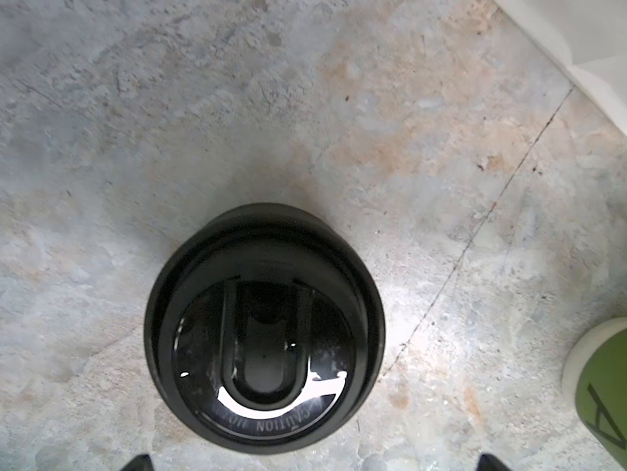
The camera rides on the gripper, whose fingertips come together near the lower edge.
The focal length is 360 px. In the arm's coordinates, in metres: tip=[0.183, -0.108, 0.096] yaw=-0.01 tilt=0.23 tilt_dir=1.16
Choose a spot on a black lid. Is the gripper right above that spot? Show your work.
Black lid: pixel (265, 328)
Spot straight below the gripper: (305, 388)
Offset right in the image ≈ -0.013 m
Offset up in the image ≈ 0.021 m
Image right, in the arm's axes = (cos(yaw), sin(yaw)) = (cos(-0.01), sin(-0.01)) = (1.000, -0.010)
Image up, in the arm's axes = (-sin(yaw), cos(yaw)) = (0.010, 1.000)
Move = offset right × image right + offset up × image up = -0.013 × (1.000, -0.010) + 0.021 × (0.010, 1.000) = (-0.013, 0.021) m
Target = tip + move = (0.183, -0.108) + (-0.013, 0.021) = (0.170, -0.087) m
Distance to move = √((-0.013)² + 0.021²) = 0.025 m
Lined up (within 0.02 m)? 0.025 ≥ 0.02, so no
